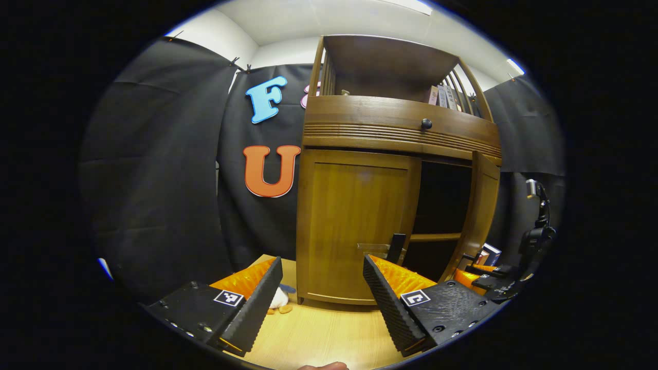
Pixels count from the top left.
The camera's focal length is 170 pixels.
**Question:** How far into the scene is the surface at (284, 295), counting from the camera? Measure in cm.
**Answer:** 41.8

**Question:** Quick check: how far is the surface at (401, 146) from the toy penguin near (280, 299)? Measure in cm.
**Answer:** 60.9

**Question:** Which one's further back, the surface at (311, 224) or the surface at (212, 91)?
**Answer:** surface at (212, 91)

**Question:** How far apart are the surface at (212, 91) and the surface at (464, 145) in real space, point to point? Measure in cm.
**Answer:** 109.0

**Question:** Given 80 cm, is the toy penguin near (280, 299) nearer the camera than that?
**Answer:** Yes

